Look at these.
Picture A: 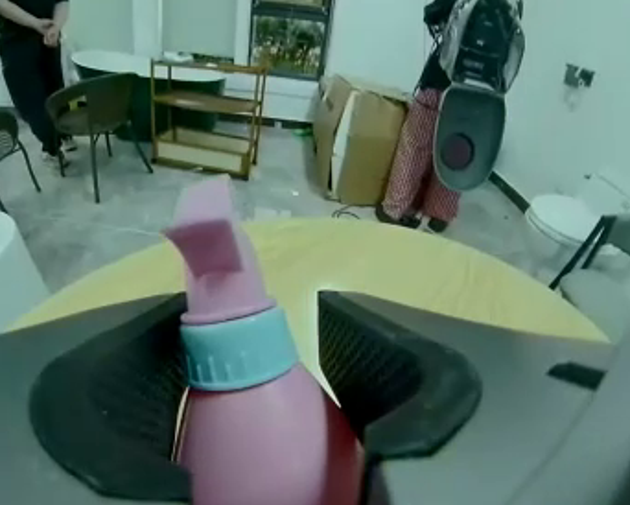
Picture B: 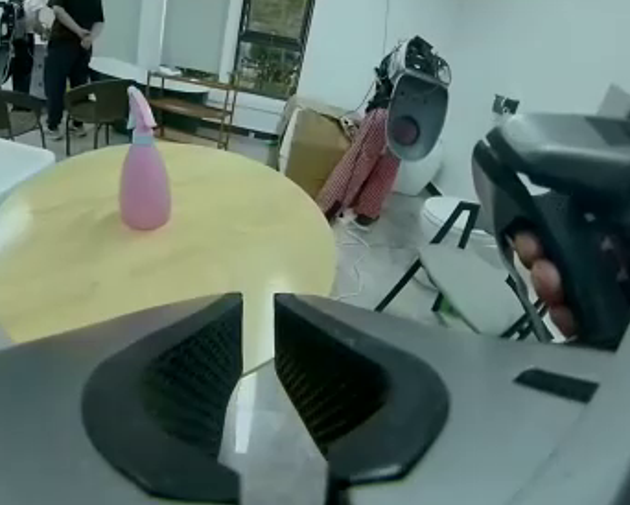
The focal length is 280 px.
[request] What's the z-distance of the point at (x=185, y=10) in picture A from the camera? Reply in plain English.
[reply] I'd estimate 1.57 m.
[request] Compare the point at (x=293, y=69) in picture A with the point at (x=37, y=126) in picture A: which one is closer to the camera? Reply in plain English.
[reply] The point at (x=37, y=126) in picture A is nearer.
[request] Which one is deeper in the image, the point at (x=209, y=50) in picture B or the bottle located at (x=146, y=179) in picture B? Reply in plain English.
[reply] The point at (x=209, y=50) in picture B sits farther back.
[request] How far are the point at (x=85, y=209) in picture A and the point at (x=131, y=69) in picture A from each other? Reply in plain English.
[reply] 1.03 m
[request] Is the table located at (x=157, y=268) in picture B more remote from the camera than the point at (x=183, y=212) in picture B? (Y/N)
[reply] N
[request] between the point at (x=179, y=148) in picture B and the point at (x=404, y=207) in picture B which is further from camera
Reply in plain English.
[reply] The point at (x=404, y=207) in picture B is more distant.
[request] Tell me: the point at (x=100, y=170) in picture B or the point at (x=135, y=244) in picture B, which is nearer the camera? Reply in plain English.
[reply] the point at (x=135, y=244) in picture B
